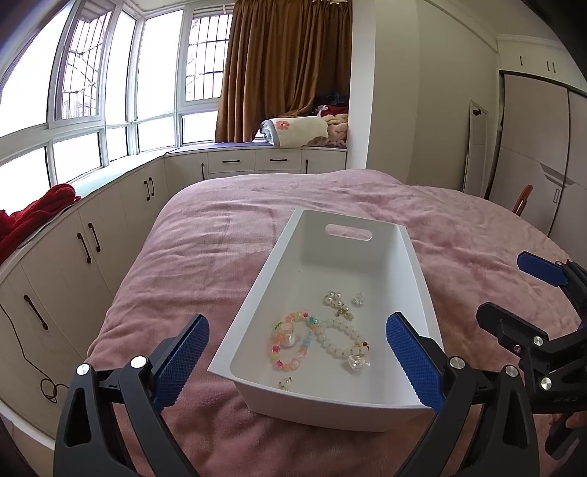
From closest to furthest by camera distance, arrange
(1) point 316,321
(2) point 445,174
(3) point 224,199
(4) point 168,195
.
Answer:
(1) point 316,321, (3) point 224,199, (4) point 168,195, (2) point 445,174

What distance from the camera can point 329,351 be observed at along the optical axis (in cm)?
25.8

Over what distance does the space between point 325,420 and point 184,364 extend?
143 millimetres

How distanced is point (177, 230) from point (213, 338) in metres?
0.310

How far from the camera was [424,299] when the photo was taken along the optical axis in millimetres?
201

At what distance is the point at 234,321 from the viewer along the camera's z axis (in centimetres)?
17.3

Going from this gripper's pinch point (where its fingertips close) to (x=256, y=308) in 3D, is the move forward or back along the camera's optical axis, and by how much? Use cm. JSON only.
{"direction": "forward", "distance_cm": 5.7}

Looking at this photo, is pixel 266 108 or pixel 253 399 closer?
pixel 253 399

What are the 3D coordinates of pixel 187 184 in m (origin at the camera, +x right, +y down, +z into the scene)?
(-0.831, -0.532, 1.535)

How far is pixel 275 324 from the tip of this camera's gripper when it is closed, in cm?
15.1

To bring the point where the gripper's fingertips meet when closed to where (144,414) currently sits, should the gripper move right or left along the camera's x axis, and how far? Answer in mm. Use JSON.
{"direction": "left", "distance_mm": 42}

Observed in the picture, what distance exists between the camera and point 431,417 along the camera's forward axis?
0.168m

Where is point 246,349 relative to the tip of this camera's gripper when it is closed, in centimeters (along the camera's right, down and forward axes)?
(-4.0, 4.5, 4.1)

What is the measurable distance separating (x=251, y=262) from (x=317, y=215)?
13.8 centimetres

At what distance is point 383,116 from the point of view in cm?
122.2

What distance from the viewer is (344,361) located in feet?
0.811

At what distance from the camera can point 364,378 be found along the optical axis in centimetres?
22.7

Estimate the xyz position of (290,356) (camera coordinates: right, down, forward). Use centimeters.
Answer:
(-0.7, 12.2, 24.8)

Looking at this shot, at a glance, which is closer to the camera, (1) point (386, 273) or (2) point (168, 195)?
(1) point (386, 273)

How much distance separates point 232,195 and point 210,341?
46.8 centimetres

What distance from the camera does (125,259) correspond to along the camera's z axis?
34.97 inches

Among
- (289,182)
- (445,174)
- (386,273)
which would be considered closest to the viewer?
(386,273)

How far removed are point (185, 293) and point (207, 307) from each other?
0.050m

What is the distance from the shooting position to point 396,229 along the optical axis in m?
0.338

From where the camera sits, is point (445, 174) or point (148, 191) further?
point (445, 174)

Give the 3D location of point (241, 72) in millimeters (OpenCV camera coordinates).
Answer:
(-476, -1599, 1476)

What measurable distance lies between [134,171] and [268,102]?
140.2 centimetres
